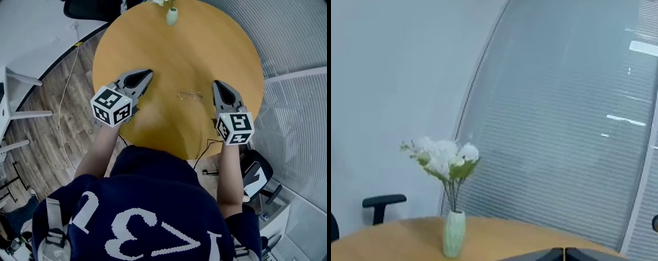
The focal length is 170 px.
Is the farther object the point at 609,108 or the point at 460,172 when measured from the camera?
the point at 609,108

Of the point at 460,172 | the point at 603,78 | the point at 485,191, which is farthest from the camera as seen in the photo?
the point at 485,191

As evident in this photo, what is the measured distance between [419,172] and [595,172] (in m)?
1.105

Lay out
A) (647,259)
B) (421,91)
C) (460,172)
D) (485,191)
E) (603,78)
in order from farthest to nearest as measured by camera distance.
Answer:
(421,91) > (485,191) > (603,78) > (647,259) > (460,172)

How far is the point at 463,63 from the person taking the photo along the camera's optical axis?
1.259 m

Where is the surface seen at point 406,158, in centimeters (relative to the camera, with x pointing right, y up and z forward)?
(-55.7, -15.6, 113.4)

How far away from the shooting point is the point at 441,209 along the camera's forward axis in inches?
44.59

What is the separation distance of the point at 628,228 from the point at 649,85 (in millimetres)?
746

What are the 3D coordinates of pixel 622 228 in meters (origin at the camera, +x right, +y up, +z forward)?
(0.569, -0.450, 0.574)

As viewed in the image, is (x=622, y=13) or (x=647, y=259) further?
(x=622, y=13)

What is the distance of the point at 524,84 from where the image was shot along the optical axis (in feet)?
3.340

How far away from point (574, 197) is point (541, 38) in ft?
3.148

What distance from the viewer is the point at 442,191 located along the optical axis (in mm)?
1152

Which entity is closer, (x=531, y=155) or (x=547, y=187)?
(x=547, y=187)

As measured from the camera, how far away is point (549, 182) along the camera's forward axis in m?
0.815

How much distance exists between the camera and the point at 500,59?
3.756 feet

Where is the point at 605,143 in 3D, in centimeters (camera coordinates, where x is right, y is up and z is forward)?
(51.8, -4.6, 71.9)

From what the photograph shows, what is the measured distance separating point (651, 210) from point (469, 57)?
142.6 cm

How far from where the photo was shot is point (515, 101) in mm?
1016

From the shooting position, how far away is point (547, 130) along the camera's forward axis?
88.4 centimetres

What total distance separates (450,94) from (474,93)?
176mm

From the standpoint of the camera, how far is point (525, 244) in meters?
0.536

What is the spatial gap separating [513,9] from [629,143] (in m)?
1.212
